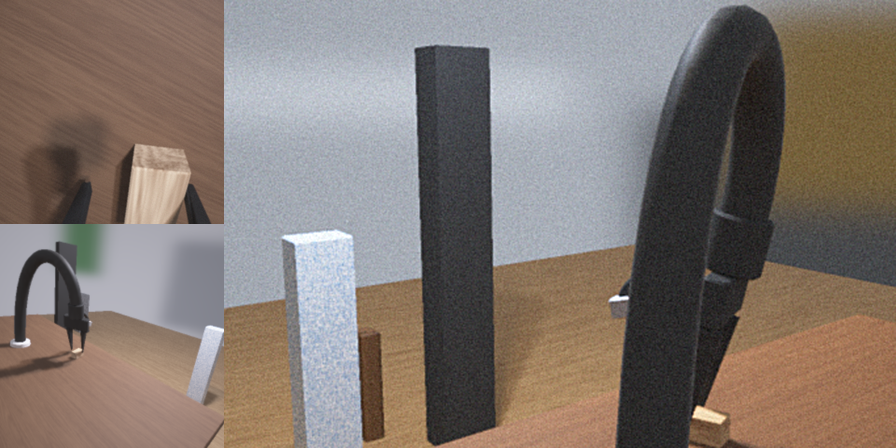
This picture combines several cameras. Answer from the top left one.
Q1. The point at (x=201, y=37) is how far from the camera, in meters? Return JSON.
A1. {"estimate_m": 0.115}

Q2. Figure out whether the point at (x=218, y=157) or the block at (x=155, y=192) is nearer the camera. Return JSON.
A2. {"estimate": "block at (x=155, y=192)"}

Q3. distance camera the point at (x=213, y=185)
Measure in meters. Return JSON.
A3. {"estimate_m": 0.140}

